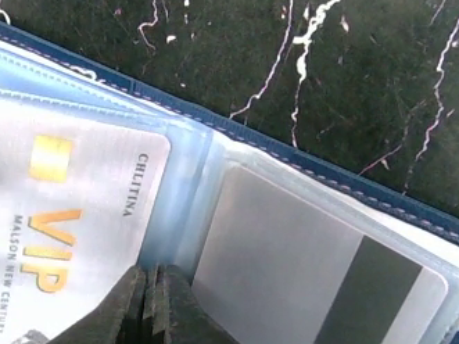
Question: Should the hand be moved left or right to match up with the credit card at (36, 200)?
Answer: left

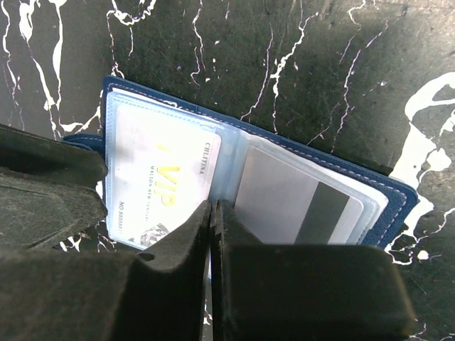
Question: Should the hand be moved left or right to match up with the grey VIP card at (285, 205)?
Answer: right

